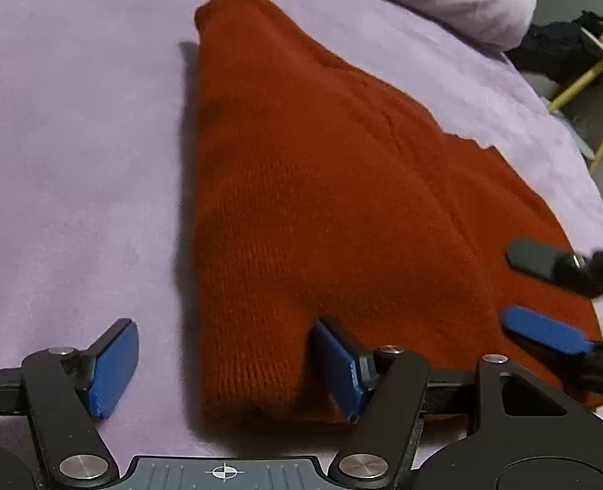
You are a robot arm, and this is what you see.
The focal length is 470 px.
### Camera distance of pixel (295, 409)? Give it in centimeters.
Pixel (295, 409) sits about 13.9 centimeters away.

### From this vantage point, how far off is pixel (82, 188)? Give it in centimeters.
19.0 centimeters, roughly.

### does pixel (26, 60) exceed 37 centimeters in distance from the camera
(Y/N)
N

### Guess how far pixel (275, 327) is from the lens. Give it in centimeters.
Maybe 14.3 centimeters.

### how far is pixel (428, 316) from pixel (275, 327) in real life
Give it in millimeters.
That's roughly 56 millimeters.

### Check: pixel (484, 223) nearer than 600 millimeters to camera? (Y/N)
Y

